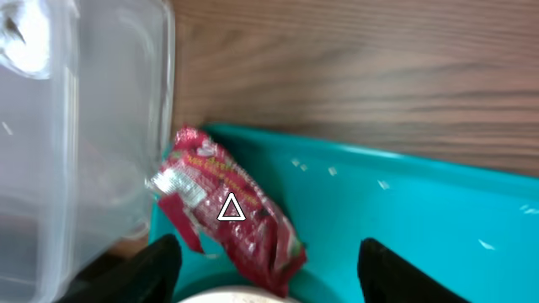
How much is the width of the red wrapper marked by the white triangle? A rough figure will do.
About 63 mm across.

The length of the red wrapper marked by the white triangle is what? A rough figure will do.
close to 119 mm

